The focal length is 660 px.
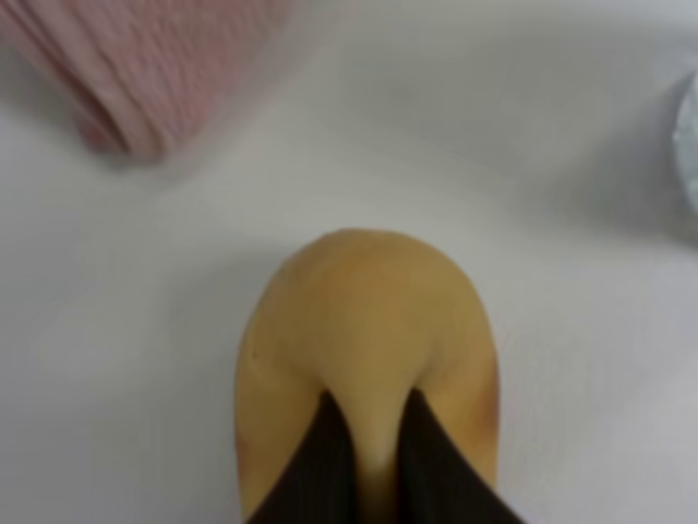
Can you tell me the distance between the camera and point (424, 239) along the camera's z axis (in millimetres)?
176

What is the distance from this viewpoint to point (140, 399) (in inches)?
6.74

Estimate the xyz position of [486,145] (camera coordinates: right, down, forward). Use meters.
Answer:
(0.036, -0.033, 0.180)

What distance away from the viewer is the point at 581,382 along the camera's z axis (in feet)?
0.57

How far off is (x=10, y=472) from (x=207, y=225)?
3.12 inches

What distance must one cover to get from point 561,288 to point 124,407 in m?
0.12

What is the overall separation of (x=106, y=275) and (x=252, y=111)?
5.8 centimetres

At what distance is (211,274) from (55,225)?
4.3cm

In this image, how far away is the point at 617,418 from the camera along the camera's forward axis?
0.17 meters

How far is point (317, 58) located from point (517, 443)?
116mm

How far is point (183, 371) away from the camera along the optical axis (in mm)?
172

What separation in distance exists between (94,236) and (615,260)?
0.14 m

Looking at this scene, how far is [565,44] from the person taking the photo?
184mm

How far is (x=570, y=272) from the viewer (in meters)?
0.18

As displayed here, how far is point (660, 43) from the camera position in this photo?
0.18 meters

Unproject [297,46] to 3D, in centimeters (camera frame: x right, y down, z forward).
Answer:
(-1.6, -6.0, 18.3)

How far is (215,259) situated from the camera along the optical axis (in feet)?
0.58

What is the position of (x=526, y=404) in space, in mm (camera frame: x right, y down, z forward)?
(44, 36, 172)
